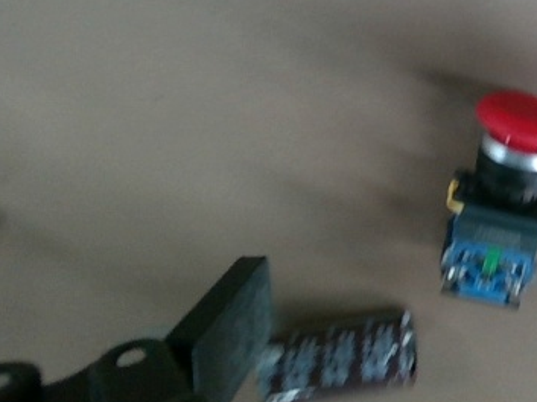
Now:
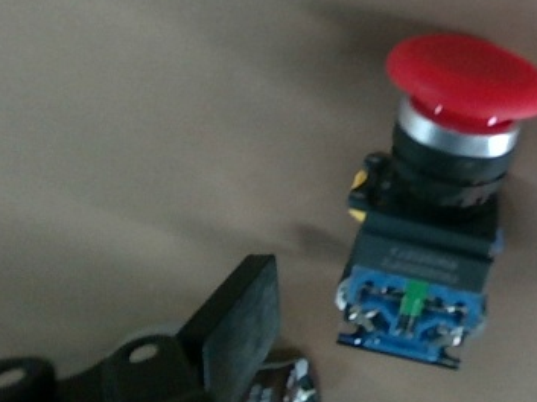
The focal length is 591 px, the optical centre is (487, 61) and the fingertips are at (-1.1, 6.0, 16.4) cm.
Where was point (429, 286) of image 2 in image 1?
[501, 253]
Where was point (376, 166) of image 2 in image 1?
[465, 178]
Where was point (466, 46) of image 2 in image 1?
[524, 98]
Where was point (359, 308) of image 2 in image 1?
[456, 268]
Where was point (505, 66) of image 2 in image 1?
out of view
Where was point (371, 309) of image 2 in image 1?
[463, 269]
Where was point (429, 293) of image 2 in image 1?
[501, 257]
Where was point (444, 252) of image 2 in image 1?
[512, 229]
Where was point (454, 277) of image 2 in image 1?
[517, 247]
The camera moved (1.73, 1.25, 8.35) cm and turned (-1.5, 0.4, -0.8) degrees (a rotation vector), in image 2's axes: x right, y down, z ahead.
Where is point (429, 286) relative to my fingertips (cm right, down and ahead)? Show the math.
In image 1: (501, 253)
Lens distortion: small
Without the rotation = (501, 253) rotated by (1.5, -0.4, 0.8) degrees = (494, 236)
Parallax in x = 494 - 429 = 65 px
Pixels from centre = 494 - 487 = 7 px
Depth = (focal length * move right - pixels from centre * move ahead) / parallax = (591 * 1.73 - 7 * 8.35) / 65 = (1022.43 - 58.45) / 65 = 963.98 / 65 = 14.8 cm
Right of the camera = (x - centre x) * depth / focal length = (429 - 487) * 14.8 / 591 = -1.5 cm
Down from the camera = (y - centre y) * depth / focal length = (286 - 61) * 14.8 / 591 = 5.6 cm
Offset = (right, down, depth) - fingertips = (-1.5, 5.6, 14.8) - (-1.1, 6.0, 16.4) = (-0.4, -0.4, -1.6) cm
Between the fingers? yes
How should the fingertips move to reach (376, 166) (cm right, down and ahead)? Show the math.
In image 1: (465, 178)
Lens distortion: small
Without the rotation = (465, 178) rotated by (1.5, -0.4, 0.8) degrees = (459, 162)
Parallax in x = 459 - 376 = 83 px
Pixels from centre = 459 - 487 = -28 px
Depth = (focal length * move right - pixels from centre * move ahead) / parallax = (591 * 1.73 - (-28) * 8.35) / 83 = (1022.43 - (-233.8)) / 83 = 1256.23 / 83 = 15.1 cm
Right of the camera = (x - centre x) * depth / focal length = (376 - 487) * 15.1 / 591 = -2.8 cm
Down from the camera = (y - centre y) * depth / focal length = (166 - 61) * 15.1 / 591 = 2.7 cm
Offset = (right, down, depth) - fingertips = (-2.8, 2.7, 15.1) - (-1.1, 6.0, 16.4) = (-1.7, -3.3, -1.3) cm
Between the fingers? no
